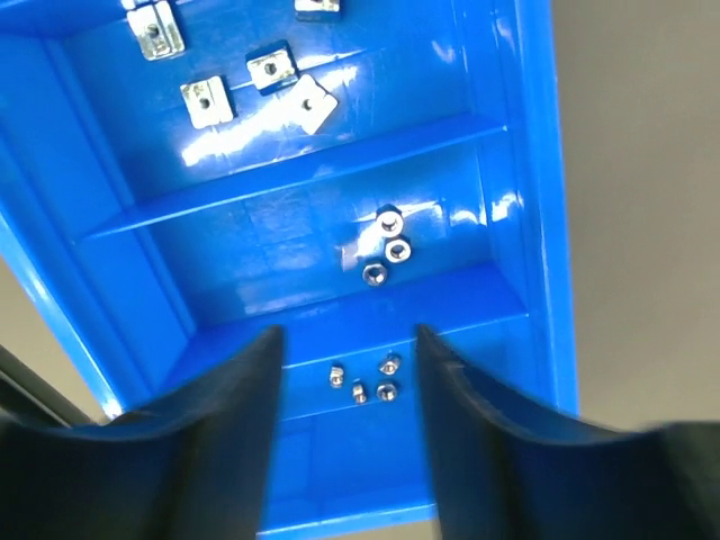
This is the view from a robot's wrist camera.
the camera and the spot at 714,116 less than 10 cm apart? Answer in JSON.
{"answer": false}
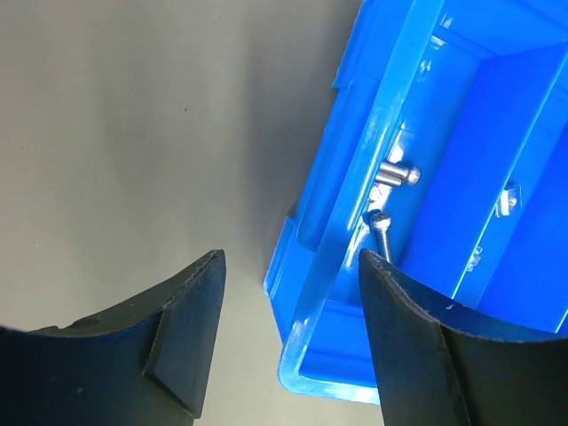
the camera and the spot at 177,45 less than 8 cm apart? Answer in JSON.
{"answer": false}
